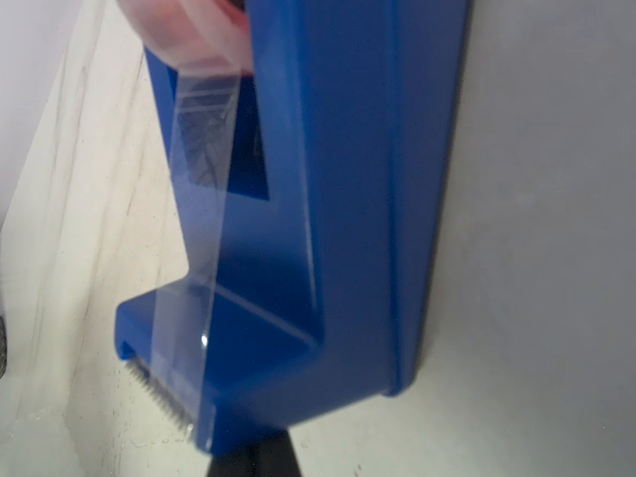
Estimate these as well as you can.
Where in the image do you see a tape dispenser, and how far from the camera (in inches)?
(355,224), 3 inches
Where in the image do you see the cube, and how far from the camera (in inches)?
No cube in view.
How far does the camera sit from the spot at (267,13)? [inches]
Roughly 2 inches.
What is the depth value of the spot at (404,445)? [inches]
Roughly 5 inches.
